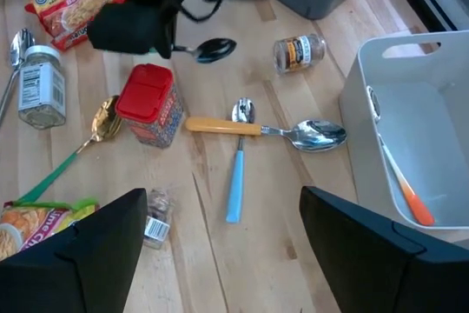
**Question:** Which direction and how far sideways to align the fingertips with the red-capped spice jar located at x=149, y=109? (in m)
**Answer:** 0.07 to the left

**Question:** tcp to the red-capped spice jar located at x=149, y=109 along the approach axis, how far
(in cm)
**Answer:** 19

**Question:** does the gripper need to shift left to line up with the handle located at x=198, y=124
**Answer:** Yes.

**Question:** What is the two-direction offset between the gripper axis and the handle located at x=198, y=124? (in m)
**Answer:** 0.02 to the left, 0.03 down

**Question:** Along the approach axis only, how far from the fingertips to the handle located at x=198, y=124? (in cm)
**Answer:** 25

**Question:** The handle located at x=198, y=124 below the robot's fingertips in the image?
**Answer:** No.

